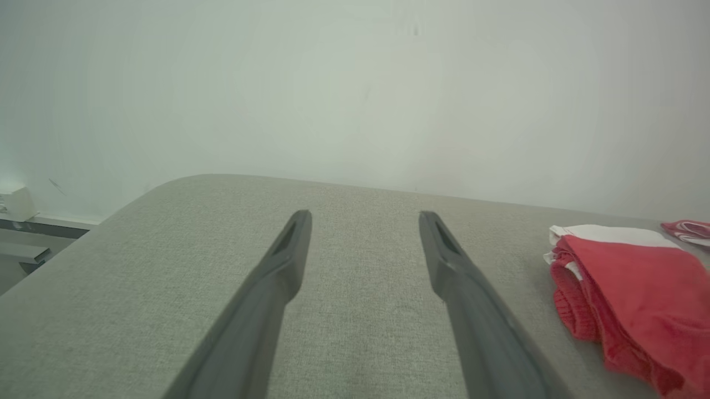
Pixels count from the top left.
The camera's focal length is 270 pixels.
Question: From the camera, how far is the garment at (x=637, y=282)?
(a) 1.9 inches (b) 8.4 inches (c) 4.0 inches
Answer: (b) 8.4 inches

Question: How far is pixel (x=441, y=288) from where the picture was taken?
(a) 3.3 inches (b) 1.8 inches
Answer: (a) 3.3 inches

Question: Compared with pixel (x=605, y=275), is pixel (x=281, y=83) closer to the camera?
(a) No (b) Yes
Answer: (a) No

